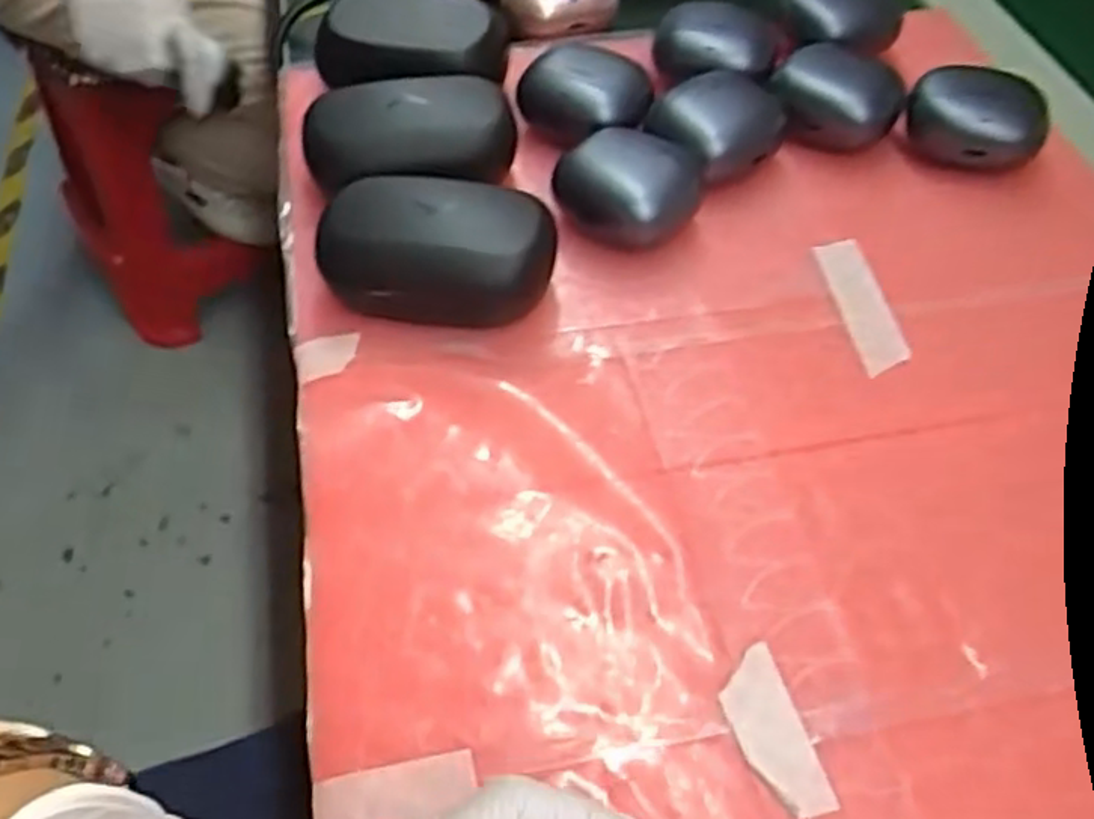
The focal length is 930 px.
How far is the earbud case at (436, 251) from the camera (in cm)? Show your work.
Edge pixels: (315, 239), (555, 263)
Actual size ≈ 9.0 cm
Size in pixels = √((555 - 315)² + (263 - 239)²) = 241 px
Distance from the camera = focal length × actual size / size in pixels = 930 × 9.0 / 241 = 34.7 cm
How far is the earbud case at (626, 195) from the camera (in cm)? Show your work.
Edge pixels: (551, 184), (702, 184)
Actual size ≈ 6.1 cm
Size in pixels = 702 - 551 = 151 px
Distance from the camera = focal length × actual size / size in pixels = 930 × 6.1 / 151 = 37.6 cm
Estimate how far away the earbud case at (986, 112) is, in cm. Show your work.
Edge pixels: (906, 117), (1050, 117)
Actual size ≈ 6.3 cm
Size in pixels = 1050 - 906 = 144 px
Distance from the camera = focal length × actual size / size in pixels = 930 × 6.3 / 144 = 40.7 cm
